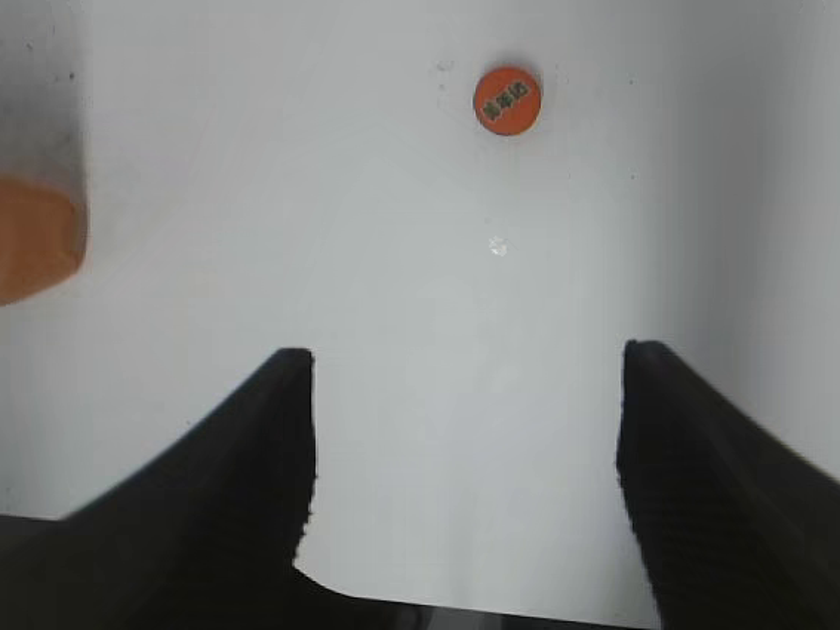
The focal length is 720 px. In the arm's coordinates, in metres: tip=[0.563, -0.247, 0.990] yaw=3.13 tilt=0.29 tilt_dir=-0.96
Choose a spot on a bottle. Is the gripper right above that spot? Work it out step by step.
Bottle: pixel (36, 236)
Spot straight below the gripper: (538, 218)
Error right in the image ≈ -0.225 m
Error up in the image ≈ -0.011 m
Image right, in the arm's axes = (cos(yaw), sin(yaw)) = (cos(3.13), sin(3.13)) = (-1.000, 0.012)
Image up, in the arm's axes = (-sin(yaw), cos(yaw)) = (-0.012, -1.000)
Move = error right × image right + error up × image up = -0.225 × (-1.000, 0.012) + (-0.011) × (-0.012, -1.000) = (0.225, 0.008) m
New position = tip + move = (0.563, -0.247) + (0.225, 0.008) = (0.788, -0.239) m
Length of the move = √(0.225² + 0.008²) = 0.225 m
Lined up (within 0.02 m)? 0.225 ≥ 0.02, so no
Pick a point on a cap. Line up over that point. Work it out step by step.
Cap: pixel (505, 100)
Spot straight below the gripper: (538, 218)
Error right in the image ≈ -0.014 m
Error up in the image ≈ 0.050 m
Image right, in the arm's axes = (cos(yaw), sin(yaw)) = (cos(3.13), sin(3.13)) = (-1.000, 0.012)
Image up, in the arm's axes = (-sin(yaw), cos(yaw)) = (-0.012, -1.000)
Move = error right × image right + error up × image up = -0.014 × (-1.000, 0.012) + 0.050 × (-0.012, -1.000) = (0.013, -0.050) m
New position = tip + move = (0.563, -0.247) + (0.013, -0.050) = (0.576, -0.297) m
Length of the move = √(0.013² + (-0.050)²) = 0.052 m
Already lined up (within 0.02 m)? 0.052 ≥ 0.02, so no
